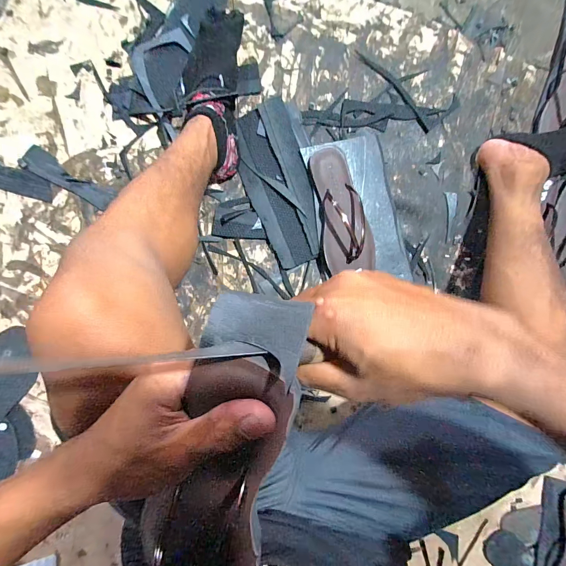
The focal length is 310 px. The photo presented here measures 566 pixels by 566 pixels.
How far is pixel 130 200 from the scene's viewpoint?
0.963ft

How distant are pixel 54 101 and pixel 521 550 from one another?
1.157 meters

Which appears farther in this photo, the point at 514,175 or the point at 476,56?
the point at 476,56

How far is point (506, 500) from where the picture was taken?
584 mm

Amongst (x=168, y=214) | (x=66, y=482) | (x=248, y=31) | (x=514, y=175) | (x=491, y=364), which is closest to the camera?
(x=491, y=364)

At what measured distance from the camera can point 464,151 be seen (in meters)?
0.565

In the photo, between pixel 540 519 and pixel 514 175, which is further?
pixel 540 519

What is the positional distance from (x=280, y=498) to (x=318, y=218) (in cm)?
41.1

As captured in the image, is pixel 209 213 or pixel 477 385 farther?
pixel 209 213

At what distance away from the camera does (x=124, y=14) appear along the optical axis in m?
0.531

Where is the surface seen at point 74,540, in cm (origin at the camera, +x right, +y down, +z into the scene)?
(-36.4, 45.0, 54.1)

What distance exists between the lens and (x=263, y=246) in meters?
0.552

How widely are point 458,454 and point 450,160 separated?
0.478m

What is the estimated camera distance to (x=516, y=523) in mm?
583

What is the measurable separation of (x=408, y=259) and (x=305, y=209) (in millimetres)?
210

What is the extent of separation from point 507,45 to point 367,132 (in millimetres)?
311

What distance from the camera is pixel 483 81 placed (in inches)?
22.01

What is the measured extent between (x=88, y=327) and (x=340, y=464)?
351 mm

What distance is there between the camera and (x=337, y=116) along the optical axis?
554 millimetres

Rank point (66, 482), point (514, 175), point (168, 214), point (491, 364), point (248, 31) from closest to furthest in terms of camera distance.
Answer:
point (491, 364) → point (66, 482) → point (168, 214) → point (514, 175) → point (248, 31)

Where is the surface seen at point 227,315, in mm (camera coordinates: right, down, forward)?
(-34, 20, 190)

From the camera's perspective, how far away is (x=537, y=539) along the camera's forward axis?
569mm

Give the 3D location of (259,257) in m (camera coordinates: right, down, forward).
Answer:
(-0.042, -0.045, 0.551)
